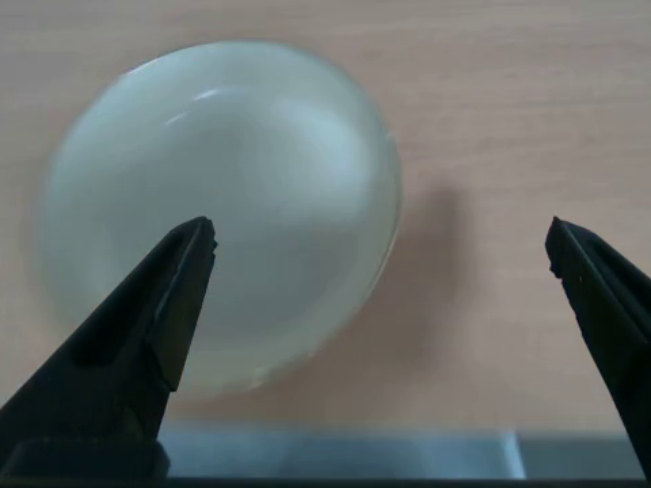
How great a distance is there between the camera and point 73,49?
244mm

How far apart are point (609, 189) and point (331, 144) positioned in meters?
0.117

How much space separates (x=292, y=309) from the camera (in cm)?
17.4

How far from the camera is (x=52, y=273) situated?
7.70 inches

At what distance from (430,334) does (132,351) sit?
113mm

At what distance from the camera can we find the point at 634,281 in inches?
3.54

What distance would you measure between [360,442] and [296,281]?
64mm

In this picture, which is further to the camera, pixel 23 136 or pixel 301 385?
pixel 23 136

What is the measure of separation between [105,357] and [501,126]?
0.575 feet

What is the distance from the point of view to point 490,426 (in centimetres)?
15.0

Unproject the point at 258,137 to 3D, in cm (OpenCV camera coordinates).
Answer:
(-3.0, -4.9, 20.6)

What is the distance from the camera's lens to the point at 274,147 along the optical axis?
7.97 inches

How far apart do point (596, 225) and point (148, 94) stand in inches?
8.05

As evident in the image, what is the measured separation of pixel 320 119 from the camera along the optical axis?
8.01 inches

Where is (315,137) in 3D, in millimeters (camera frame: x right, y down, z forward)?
(-4, -48, 201)

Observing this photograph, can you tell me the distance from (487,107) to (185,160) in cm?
13.9

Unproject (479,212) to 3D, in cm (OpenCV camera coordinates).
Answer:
(6.3, -1.3, 17.8)

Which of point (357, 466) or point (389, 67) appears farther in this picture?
point (389, 67)

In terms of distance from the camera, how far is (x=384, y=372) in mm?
162

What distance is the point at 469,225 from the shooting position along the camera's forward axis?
0.177 metres
